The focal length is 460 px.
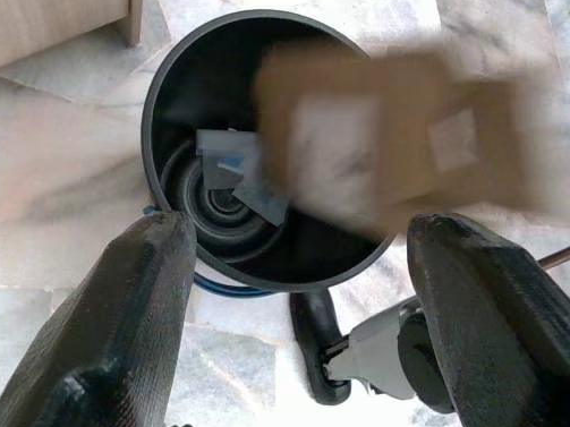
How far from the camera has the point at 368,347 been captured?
50.5 centimetres

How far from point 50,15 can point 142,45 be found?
0.195m

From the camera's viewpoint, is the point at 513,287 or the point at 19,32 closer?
the point at 513,287

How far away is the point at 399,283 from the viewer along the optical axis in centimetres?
78.4

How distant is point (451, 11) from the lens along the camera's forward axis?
0.928 metres

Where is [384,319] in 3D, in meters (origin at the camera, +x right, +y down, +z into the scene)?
(0.103, 0.111, 0.487)

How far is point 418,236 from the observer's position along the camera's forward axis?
98 mm

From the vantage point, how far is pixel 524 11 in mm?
1007

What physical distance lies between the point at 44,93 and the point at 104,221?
8.03 inches

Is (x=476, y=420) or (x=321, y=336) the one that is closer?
(x=476, y=420)

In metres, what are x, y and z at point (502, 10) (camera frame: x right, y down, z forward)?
(0.465, -0.434, 0.983)

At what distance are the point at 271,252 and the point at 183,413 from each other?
25.5 centimetres

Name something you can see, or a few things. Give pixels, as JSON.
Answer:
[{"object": "bin", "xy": [166, 116]}, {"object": "blurred cardboard", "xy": [398, 139]}]

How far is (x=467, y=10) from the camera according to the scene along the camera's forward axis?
94.5 centimetres

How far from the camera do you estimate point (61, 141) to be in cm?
63.8

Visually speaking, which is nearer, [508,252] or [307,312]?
[508,252]

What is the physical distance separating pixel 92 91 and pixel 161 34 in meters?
0.143

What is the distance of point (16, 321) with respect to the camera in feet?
1.937
